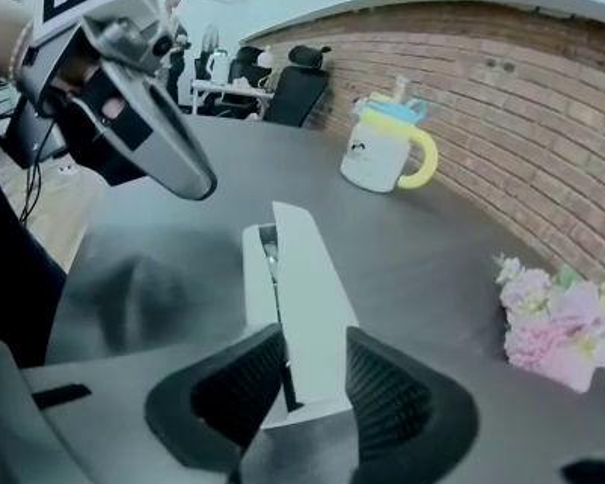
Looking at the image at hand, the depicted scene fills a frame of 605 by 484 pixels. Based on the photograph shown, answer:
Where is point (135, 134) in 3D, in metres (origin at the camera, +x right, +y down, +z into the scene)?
(-0.098, -0.060, 0.107)

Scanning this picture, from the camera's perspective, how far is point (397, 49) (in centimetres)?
78.7

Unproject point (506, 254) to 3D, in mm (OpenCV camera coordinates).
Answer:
(391, 32, 350)

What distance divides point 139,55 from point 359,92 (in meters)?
1.23

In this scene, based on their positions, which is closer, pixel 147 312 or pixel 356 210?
pixel 147 312

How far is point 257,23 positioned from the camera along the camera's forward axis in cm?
213.8

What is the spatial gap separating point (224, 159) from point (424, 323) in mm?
383

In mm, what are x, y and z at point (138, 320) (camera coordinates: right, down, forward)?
(-111, 55, 134)

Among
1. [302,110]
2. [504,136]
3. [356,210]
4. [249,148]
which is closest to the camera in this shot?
[356,210]

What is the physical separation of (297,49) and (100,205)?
159.4cm

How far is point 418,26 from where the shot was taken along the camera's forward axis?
660 millimetres

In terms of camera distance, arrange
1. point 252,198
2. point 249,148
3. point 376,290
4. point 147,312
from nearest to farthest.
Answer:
point 147,312 < point 376,290 < point 252,198 < point 249,148

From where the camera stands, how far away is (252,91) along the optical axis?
5.408 feet

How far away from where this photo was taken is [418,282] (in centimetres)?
23.5

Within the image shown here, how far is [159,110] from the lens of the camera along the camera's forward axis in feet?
0.39

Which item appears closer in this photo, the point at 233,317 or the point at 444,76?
the point at 233,317

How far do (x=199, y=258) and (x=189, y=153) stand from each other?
94 millimetres

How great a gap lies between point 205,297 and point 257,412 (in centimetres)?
10.0

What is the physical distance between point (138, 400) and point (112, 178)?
0.16m

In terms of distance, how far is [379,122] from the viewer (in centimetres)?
34.7

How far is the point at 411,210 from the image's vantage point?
39.1 cm

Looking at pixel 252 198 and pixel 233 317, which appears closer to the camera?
pixel 233 317

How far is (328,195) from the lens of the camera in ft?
1.16
